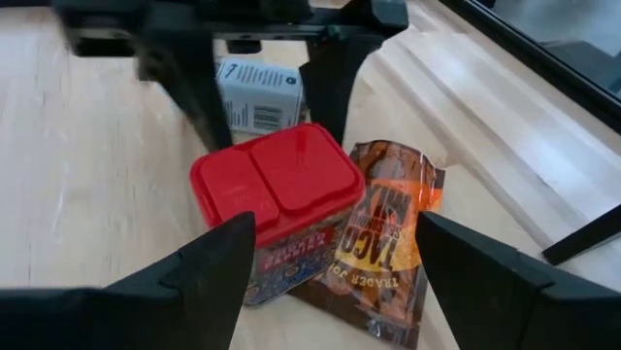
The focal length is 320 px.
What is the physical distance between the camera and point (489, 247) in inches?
3.06

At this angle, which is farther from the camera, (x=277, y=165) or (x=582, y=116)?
(x=582, y=116)

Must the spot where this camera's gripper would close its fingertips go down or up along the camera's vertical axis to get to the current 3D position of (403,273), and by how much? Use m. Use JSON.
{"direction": "down", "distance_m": 0.043}

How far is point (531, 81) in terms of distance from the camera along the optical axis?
37.2 cm

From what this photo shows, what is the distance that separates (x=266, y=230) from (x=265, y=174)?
0.02m

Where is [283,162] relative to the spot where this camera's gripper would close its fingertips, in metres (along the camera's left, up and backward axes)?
(0.021, 0.022, -0.024)

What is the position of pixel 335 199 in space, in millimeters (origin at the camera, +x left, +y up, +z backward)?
(-11, -11, -130)

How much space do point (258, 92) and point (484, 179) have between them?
0.638ft

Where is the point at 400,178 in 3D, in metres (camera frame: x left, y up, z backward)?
(-0.063, -0.004, -0.217)

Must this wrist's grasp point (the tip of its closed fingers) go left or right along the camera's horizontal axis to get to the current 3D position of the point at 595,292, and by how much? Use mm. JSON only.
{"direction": "right", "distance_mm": 42}

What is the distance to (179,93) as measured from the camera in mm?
156

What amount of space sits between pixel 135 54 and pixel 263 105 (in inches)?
3.46

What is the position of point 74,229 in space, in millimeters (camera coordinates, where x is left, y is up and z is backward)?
(141, -35, -188)

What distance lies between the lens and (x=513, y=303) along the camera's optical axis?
66 mm

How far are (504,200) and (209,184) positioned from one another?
23.0 centimetres

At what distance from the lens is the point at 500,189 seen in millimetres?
255

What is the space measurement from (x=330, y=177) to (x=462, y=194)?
0.523ft

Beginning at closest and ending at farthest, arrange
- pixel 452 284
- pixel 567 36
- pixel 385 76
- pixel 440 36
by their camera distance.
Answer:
pixel 452 284, pixel 385 76, pixel 440 36, pixel 567 36

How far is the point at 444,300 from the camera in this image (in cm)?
9.2

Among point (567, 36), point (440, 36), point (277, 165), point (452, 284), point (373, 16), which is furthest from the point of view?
point (567, 36)

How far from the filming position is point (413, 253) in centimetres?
19.7

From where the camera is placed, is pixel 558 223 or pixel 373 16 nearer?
pixel 373 16

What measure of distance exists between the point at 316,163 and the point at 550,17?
3537 millimetres

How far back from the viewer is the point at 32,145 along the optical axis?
8.73 inches

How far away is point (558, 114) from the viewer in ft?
1.10

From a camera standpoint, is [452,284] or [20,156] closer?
[452,284]

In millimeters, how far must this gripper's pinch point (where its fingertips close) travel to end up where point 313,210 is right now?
19
